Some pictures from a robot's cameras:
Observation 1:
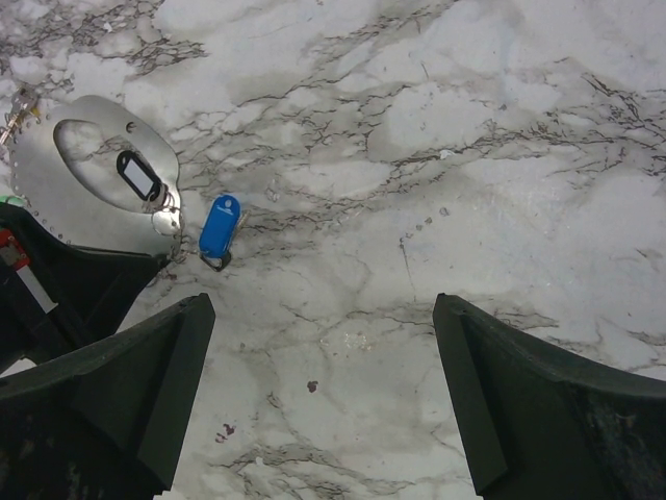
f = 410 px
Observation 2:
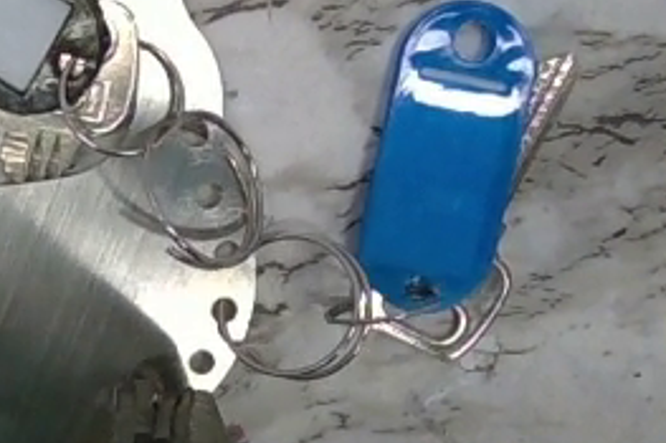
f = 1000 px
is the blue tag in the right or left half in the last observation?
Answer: right
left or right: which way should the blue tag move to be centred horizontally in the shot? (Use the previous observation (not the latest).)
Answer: right
